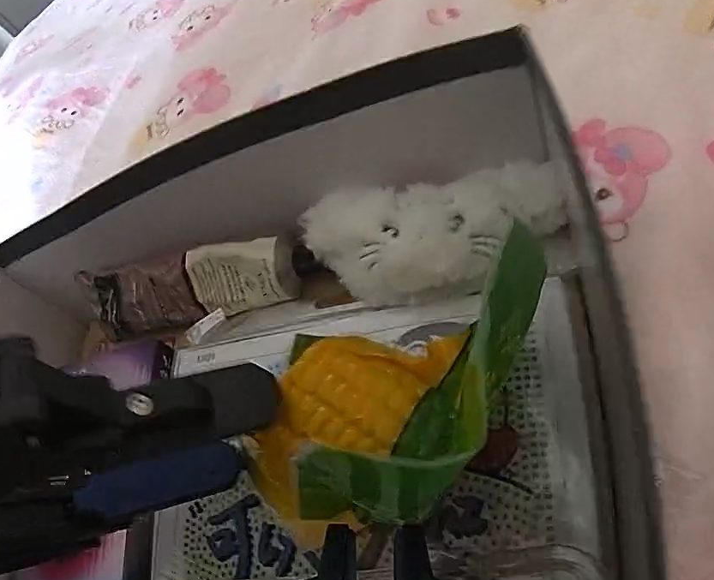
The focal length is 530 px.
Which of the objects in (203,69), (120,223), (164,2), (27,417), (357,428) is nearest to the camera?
(27,417)

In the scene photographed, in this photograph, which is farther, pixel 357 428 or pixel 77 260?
pixel 77 260

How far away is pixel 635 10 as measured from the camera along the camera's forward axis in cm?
26.1

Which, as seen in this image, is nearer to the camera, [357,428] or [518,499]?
[357,428]

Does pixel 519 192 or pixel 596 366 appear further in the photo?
pixel 519 192

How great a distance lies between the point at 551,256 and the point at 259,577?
160 millimetres

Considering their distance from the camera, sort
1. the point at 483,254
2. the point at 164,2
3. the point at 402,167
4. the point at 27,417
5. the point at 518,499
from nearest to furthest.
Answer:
the point at 27,417 < the point at 518,499 < the point at 483,254 < the point at 402,167 < the point at 164,2

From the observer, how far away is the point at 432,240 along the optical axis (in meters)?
0.18

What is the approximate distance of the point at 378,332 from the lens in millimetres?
195

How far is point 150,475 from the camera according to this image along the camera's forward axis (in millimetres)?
150

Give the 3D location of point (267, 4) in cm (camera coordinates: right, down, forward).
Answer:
(-8.7, -28.6, 46.3)

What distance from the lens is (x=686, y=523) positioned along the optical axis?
135 mm

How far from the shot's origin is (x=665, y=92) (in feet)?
0.74

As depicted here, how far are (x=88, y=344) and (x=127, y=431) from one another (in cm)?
22.4

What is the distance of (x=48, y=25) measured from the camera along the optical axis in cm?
84.5

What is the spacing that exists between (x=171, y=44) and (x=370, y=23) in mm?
264

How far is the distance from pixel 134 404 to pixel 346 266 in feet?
0.36

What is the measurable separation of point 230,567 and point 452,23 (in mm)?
336

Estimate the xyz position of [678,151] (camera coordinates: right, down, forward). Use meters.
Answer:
(0.145, -0.072, 0.206)

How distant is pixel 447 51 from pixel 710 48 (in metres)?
0.18

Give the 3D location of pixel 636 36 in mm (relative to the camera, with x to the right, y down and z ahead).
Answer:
(156, -157, 251)

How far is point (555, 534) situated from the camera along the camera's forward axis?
13.5 cm

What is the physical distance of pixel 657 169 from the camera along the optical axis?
0.677 feet
